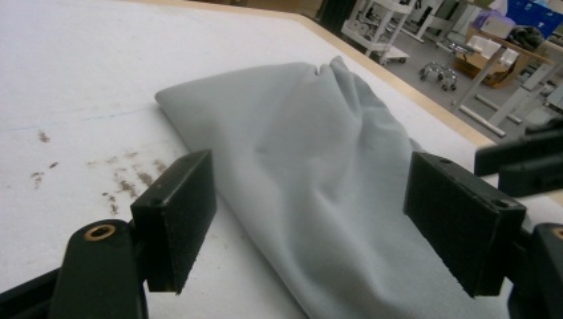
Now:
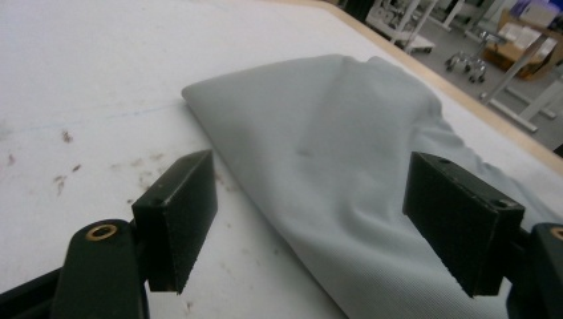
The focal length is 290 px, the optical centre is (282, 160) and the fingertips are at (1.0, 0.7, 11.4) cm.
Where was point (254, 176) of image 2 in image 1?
[222, 169]
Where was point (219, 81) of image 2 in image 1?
[191, 86]
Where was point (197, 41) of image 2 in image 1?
[171, 50]
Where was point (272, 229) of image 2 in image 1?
[239, 217]
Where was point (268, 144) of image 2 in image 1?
[235, 140]
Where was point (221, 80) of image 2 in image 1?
[192, 85]
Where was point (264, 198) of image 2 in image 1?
[229, 190]
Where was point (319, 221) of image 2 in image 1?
[277, 209]
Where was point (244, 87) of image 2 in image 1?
[214, 90]
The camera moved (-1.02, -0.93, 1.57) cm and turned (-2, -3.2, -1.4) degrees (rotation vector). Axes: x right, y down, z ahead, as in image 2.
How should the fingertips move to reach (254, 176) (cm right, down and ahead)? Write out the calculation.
In image 1: (222, 169)
Lens distortion: small
Corrected for the turn = (222, 169) rotated by (2, 3.2, 1.4) degrees = (239, 158)
Parallax in y = 158 − 176 = -18 px
Pixels from centre = 158 − 160 = -2 px
Depth = (focal length × move down − pixels from centre × move ahead) ÷ parallax = (290 × (-0.93) − (-2) × 1.57) ÷ (-18) = (-269.7 − (-3.14)) ÷ (-18) = -266.56 ÷ (-18) = 14.8 cm
Right of the camera = (x − centre x) × depth ÷ focal length = (254 − 282) × 14.8 ÷ 290 = -1.4 cm
Down from the camera = (y − centre y) × depth ÷ focal length = (176 − 160) × 14.8 ÷ 290 = 0.8 cm
Offset = (right, down, depth) − fingertips = (-1.4, 0.8, 14.8) − (1.0, 0.7, 11.4) = (-2.4, 0.1, 3.4) cm
Would closing now pinch that exact spot? no
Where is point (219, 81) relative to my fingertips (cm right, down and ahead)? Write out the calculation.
In image 1: (191, 86)
Lens distortion: small
Corrected for the turn = (191, 86) rotated by (2, 3.2, 1.4) degrees = (210, 74)
Parallax in x = 210 − 219 = -9 px, too small to triangulate
Depth by eye ≈ 18.6 cm
Right of the camera = (x − centre x) × depth ÷ focal length = (219 − 282) × 18.6 ÷ 290 = -4.0 cm
Down from the camera = (y − centre y) × depth ÷ focal length = (81 − 160) × 18.6 ÷ 290 = -5.1 cm
Offset = (right, down, depth) − fingertips = (-4.0, -5.1, 18.6) − (1.0, 0.7, 11.4) = (-5.0, -5.8, 7.2) cm
Would closing now pinch that exact spot? no
